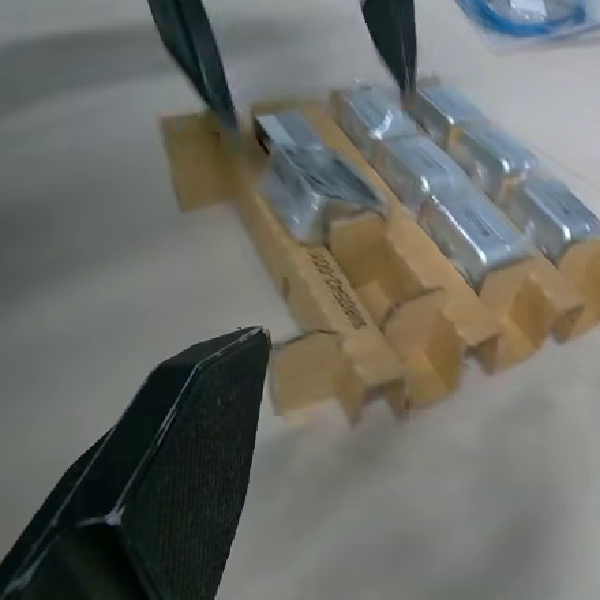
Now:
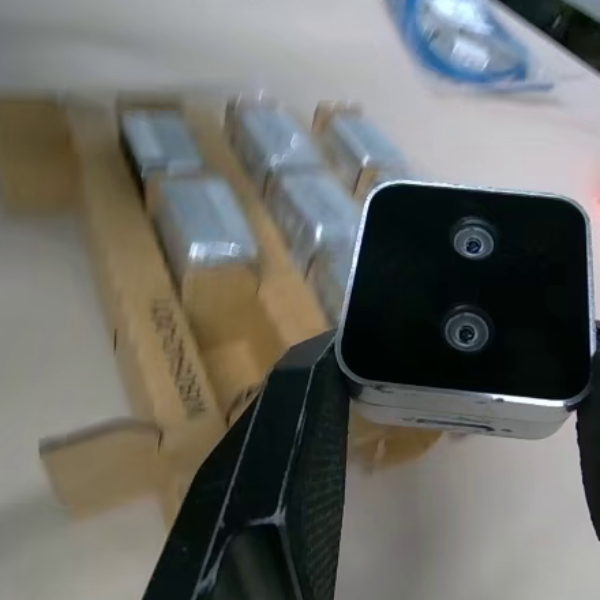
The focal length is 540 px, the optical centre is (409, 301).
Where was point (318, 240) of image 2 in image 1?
[426, 189]
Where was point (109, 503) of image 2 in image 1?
[303, 404]
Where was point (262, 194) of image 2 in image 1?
[373, 160]
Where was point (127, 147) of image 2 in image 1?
[263, 141]
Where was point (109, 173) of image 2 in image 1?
[256, 163]
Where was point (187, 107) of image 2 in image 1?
[300, 103]
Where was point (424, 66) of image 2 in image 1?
[486, 26]
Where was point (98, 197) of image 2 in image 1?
[252, 181]
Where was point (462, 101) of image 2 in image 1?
[526, 54]
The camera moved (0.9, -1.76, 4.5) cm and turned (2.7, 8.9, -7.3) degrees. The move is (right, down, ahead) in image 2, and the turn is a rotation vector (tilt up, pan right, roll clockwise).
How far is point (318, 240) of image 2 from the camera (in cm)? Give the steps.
In image 1: (426, 189)
Lens distortion: small
With the camera's turn undone = (426, 189) rotated by (-2.7, -8.9, 7.3) degrees = (355, 212)
Parallax in x = 355 − 318 = 37 px
Pixels from centre = 355 − 409 = -54 px
Depth = (focal length × move right − pixels from centre × move ahead) / parallax = (540 × 0.9 − (-54) × 4.5) / 37 = (486 − (-243)) / 37 = 729 / 37 = 19.7 cm
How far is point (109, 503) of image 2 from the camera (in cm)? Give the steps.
In image 1: (303, 404)
Lens distortion: small
With the camera's turn undone = (303, 404) rotated by (-2.7, -8.9, 7.3) degrees = (196, 415)
Parallax in y = 415 − 503 = -88 px
Pixels from centre = 415 − 301 = 114 px
Depth = (focal length × move down − pixels from centre × move ahead) / parallax = (540 × (-1.76) − 114 × 4.5) / (-88) = (-950.4 − 513) / (-88) = -1463.4 / (-88) = 16.6 cm
